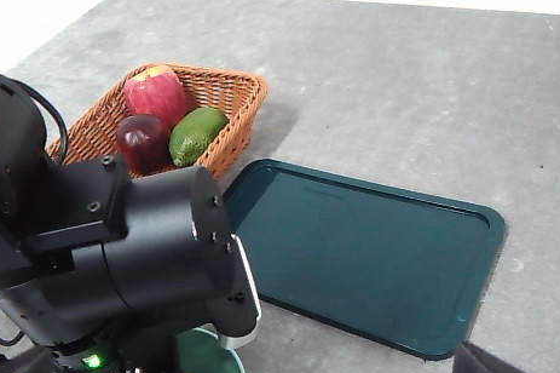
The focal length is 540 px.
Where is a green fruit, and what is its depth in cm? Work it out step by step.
Pixel: (196, 133)
Opposite edges: (171, 159), (216, 108)
Span in pixels = √((216 − 171)² + (159 − 108)²) = 68 px
Actual span ≈ 7.6 cm
Depth = focal length × actual span ÷ span in pixels = 540 × 7.6 ÷ 68 = 60.4 cm
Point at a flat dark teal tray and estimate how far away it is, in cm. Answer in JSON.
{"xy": [364, 253], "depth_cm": 48.4}
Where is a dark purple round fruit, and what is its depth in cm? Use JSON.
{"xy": [143, 138], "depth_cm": 57.5}
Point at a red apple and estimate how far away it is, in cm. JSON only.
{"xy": [160, 91], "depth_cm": 61.0}
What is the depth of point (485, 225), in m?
0.477
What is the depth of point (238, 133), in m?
0.581
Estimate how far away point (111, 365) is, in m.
0.294
